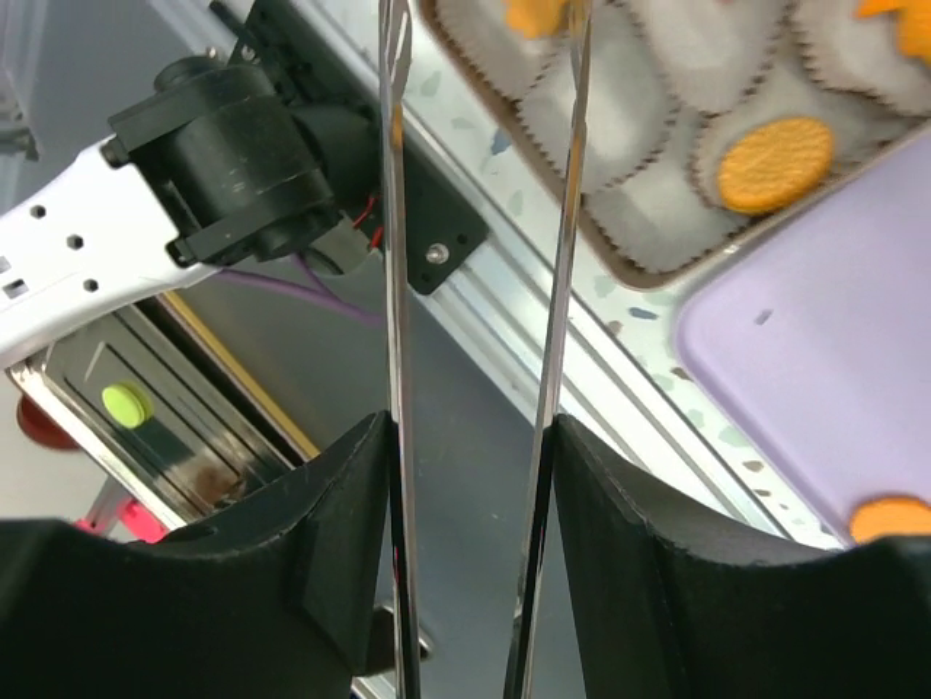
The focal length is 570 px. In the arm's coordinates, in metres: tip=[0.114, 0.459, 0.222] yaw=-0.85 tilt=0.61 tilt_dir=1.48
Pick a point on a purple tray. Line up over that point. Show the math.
Purple tray: pixel (806, 341)
Spot straight below the gripper: (615, 267)
Gap right in the image ≈ 0.095 m
Gap up in the image ≈ -0.041 m
Image right, in the arm's axes = (cos(yaw), sin(yaw)) = (cos(-0.85), sin(-0.85)) = (0.660, -0.751)
Image up, in the arm's axes = (-sin(yaw), cos(yaw)) = (0.751, 0.660)
Move = gap right · image right + gap up · image up = 0.095 · (0.660, -0.751) + (-0.041) · (0.751, 0.660) = (0.032, -0.098) m
Goal = tip + move = (0.114, 0.459) + (0.032, -0.098) = (0.146, 0.361) m
Length of the move = √(0.032² + (-0.098)²) = 0.103 m
Lined up to begin with (within 0.02 m)? 0.103 ≥ 0.02, so no
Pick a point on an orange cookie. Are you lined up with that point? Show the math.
Orange cookie: pixel (904, 516)
Spot straight below the gripper: (615, 267)
Gap right in the image ≈ 0.164 m
Gap up in the image ≈ -0.132 m
Image right, in the arm's axes = (cos(yaw), sin(yaw)) = (cos(-0.85), sin(-0.85)) = (0.660, -0.751)
Image up, in the arm's axes = (-sin(yaw), cos(yaw)) = (0.751, 0.660)
Move = gap right · image right + gap up · image up = 0.164 · (0.660, -0.751) + (-0.132) · (0.751, 0.660) = (0.009, -0.210) m
Goal = tip + move = (0.114, 0.459) + (0.009, -0.210) = (0.123, 0.249) m
Length of the move = √(0.009² + (-0.210)²) = 0.210 m
Lined up (within 0.02 m)? 0.210 ≥ 0.02, so no
